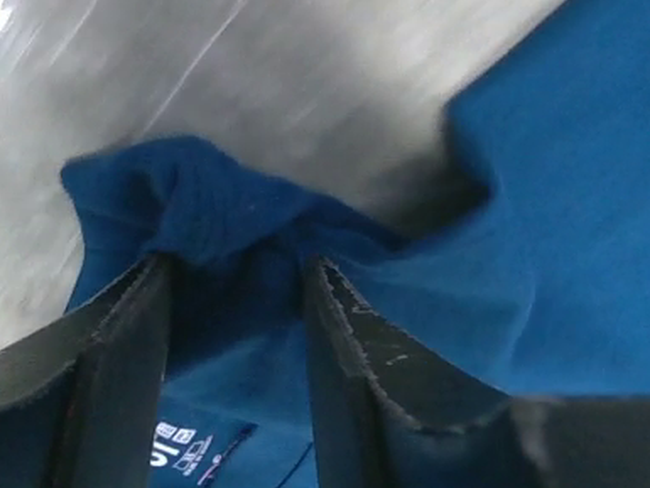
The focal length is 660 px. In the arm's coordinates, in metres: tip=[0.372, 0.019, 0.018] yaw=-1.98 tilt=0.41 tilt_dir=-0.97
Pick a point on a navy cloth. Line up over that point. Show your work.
Navy cloth: at (627, 260)
Where the gripper would land: (236, 268)
Error right in the image ≈ 0.109 m
Error up in the image ≈ -0.016 m
Image right, in the arm's axes = (cos(yaw), sin(yaw)) = (cos(-1.98), sin(-1.98)) = (-0.398, -0.917)
Image up, in the arm's axes = (-sin(yaw), cos(yaw)) = (0.917, -0.398)
Move = error right · image right + error up · image up = 0.109 · (-0.398, -0.917) + (-0.016) · (0.917, -0.398) = (-0.058, -0.094) m
Target = tip + move = (0.372, 0.019) + (-0.058, -0.094) = (0.314, -0.075) m
Length of the move = √((-0.058)² + (-0.094)²) = 0.110 m
Lined up before moving (within 0.02 m)? 0.110 ≥ 0.02, so no
